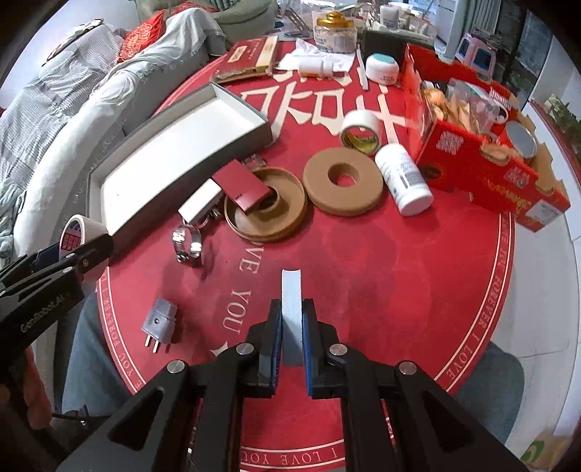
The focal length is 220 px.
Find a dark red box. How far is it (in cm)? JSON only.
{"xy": [242, 187], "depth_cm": 20.9}
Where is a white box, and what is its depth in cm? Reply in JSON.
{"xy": [202, 205], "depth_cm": 21.1}
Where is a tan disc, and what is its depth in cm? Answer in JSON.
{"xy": [343, 182], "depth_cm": 23.1}
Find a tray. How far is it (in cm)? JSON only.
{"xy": [182, 145], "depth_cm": 28.3}
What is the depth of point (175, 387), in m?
0.051
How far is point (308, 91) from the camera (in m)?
0.307
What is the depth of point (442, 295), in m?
0.178
